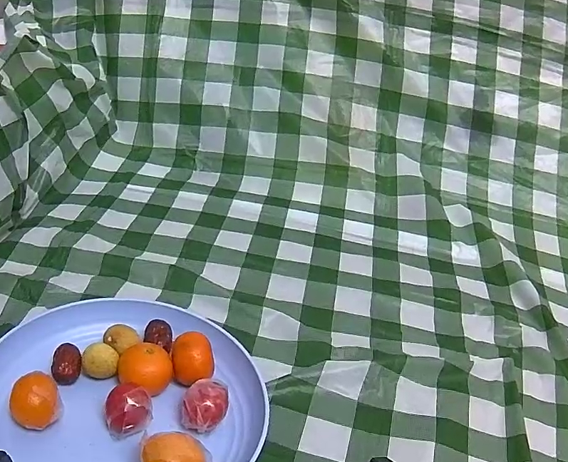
Seen from the camera, the spot at pixel x=3, y=232 lies at a depth of 19 in.
In this image, the depth of the spot at pixel x=179, y=214 is roughly 22 in.
The distance from the camera to the spot at pixel x=444, y=412 is 15 in.
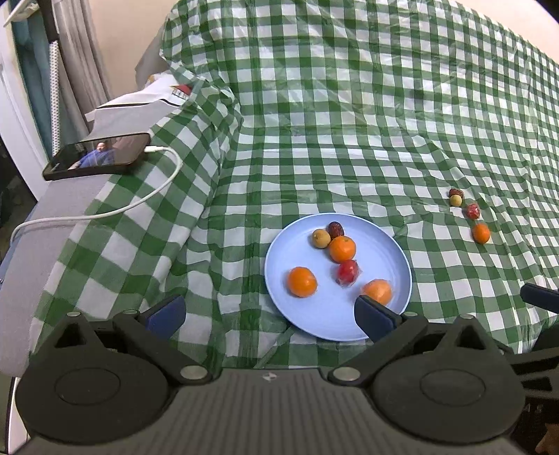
Seen from the camera, the spot at pixel x=205, y=305 lies at a depth of 11 in.
In this image, the depth of the spot at pixel x=97, y=230 is roughly 9 in.
The distance from the camera to the spot at pixel x=383, y=352 is 3 in.
